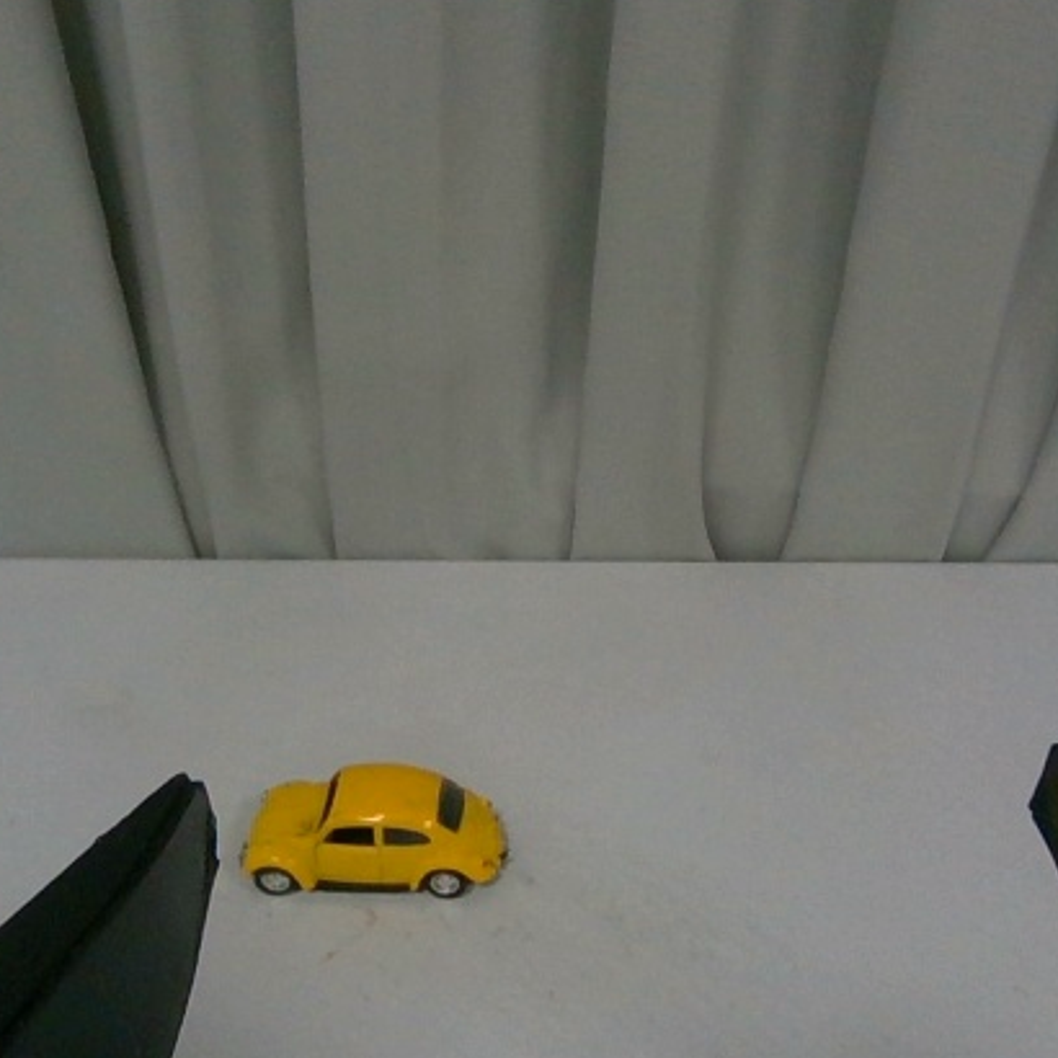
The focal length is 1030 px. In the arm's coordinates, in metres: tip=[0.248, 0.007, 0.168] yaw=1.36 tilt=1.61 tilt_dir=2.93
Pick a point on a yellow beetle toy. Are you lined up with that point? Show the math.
Yellow beetle toy: pixel (375, 829)
Where the gripper would land if it went straight down: below the picture
Offset right in the picture ≈ -0.057 m
Offset up in the picture ≈ 0.199 m
Picture right, in the arm's axes = (cos(yaw), sin(yaw)) = (cos(1.36), sin(1.36)) = (0.209, 0.978)
Picture up, in the arm's axes = (-sin(yaw), cos(yaw)) = (-0.978, 0.209)
Move = offset right × picture right + offset up × picture up = -0.057 × (0.209, 0.978) + 0.199 × (-0.978, 0.209) = (-0.207, -0.014) m
New position = tip + move = (0.248, 0.007) + (-0.207, -0.014) = (0.041, -0.007) m
Distance to move = √((-0.207)² + (-0.014)²) = 0.207 m
Lined up (within 0.02 m)? 0.207 ≥ 0.02, so no
